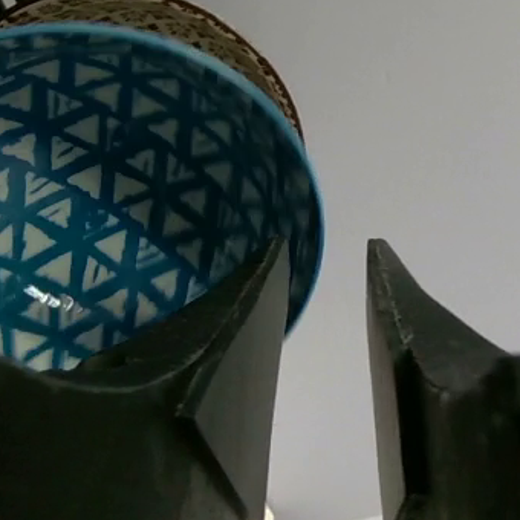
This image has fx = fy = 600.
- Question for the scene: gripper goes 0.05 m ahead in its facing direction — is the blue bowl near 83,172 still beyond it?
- No
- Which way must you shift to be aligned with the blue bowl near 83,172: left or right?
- It's left for the blue bowl near 83,172.
